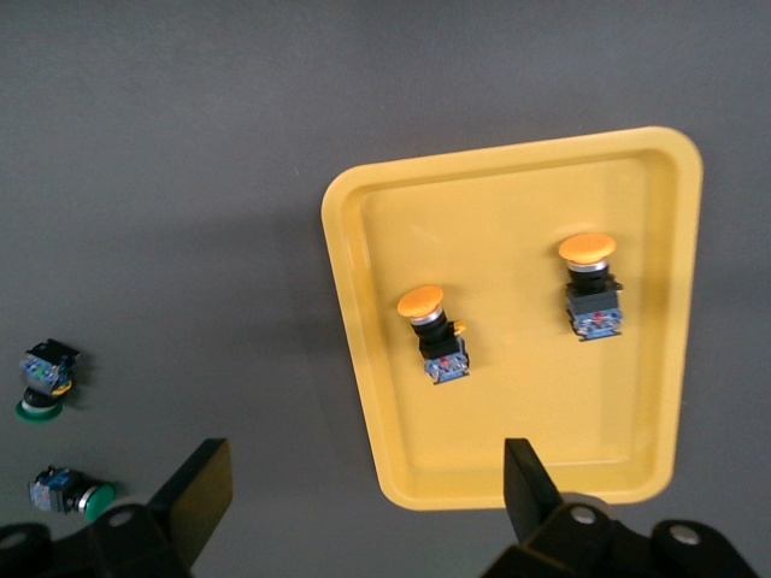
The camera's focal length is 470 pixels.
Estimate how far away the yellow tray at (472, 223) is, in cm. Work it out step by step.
True size ≈ 26.8 cm
Opposite edges: (351, 352), (687, 308)
Size in the image = sqrt((687 - 351)^2 + (352 - 308)^2) = 339 px
Depth = focal length * true size / size in the image = 470 * 26.8 / 339 = 37.2 cm
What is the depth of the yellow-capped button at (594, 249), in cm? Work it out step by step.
True size ≈ 3.9 cm
Opposite edges: (559, 249), (614, 249)
Size in the image = 614 - 559 = 55 px
Depth = focal length * true size / size in the image = 470 * 3.9 / 55 = 33.3 cm
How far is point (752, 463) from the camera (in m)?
0.433
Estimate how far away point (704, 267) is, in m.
0.367
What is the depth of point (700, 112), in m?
0.325
